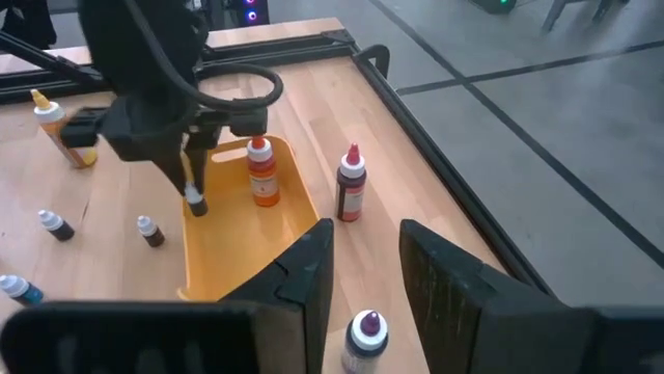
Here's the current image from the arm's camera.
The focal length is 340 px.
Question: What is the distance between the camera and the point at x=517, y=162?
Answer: ~173 cm.

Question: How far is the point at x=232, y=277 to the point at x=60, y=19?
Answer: ~296 cm.

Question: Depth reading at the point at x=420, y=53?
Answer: ~251 cm.

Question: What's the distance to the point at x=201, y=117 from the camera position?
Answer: ~33 cm.

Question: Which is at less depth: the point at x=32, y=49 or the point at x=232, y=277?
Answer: The point at x=232, y=277.

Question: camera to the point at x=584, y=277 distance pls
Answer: ~131 cm.

